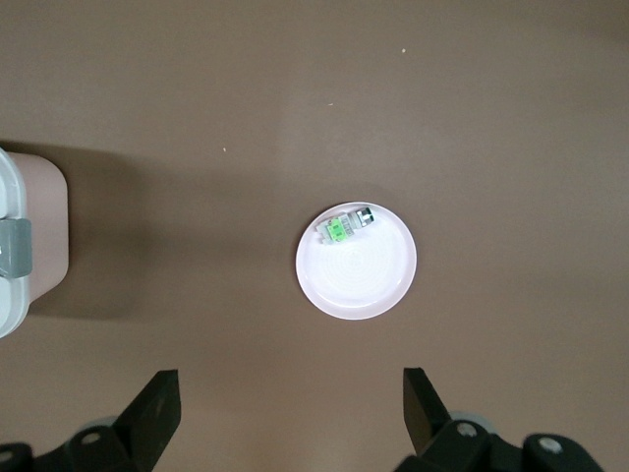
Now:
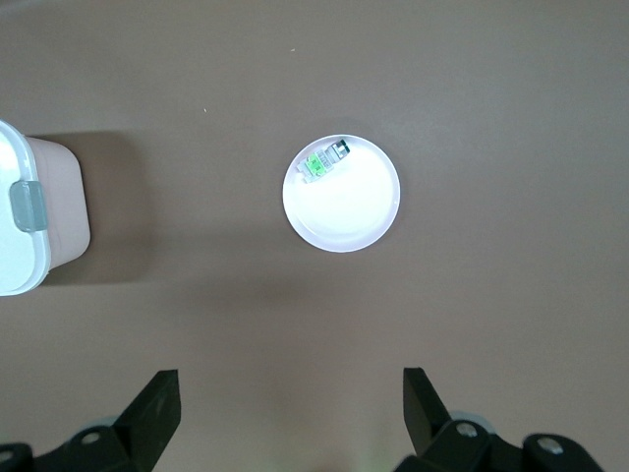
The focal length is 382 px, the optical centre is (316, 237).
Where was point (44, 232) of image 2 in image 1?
[26, 277]
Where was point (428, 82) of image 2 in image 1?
[460, 163]
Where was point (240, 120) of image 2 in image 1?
[262, 167]
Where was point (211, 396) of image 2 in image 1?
[183, 447]
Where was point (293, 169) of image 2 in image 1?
[311, 229]
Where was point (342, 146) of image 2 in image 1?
[367, 214]
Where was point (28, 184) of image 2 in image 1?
[15, 223]
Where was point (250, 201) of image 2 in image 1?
[258, 252]
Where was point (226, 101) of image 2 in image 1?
[250, 144]
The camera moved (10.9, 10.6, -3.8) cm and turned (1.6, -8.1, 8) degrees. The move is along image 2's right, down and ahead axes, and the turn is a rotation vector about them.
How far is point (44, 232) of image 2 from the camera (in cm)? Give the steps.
Match in image 1: (26, 277)
Lens distortion: small
Corrected for the turn = (26, 277) rotated by (-1.6, 8.1, -8) degrees = (110, 317)
Shift in y = 317 - 232 = 85 px
Pixels from centre = 317 - 237 = 80 px
Depth = (focal length · move down - pixels from centre · move ahead) / shift = (382 · 10.6 - 80 · (-3.8)) / 85 = (4049.2 - (-304)) / 85 = 4353.2 / 85 = 51.2 cm
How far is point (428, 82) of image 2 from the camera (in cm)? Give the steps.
Match in image 1: (460, 163)
Lens distortion: small
Corrected for the turn = (460, 163) rotated by (-1.6, 8.1, -8) degrees = (512, 145)
Shift in x = 512 - 428 = 84 px
Pixels from centre = 512 - 316 = 196 px
Depth = (focal length · move right - pixels from centre · move ahead) / shift = (382 · 10.9 - 196 · (-3.8)) / 84 = (4163.8 - (-744.8)) / 84 = 4908.6 / 84 = 58.4 cm
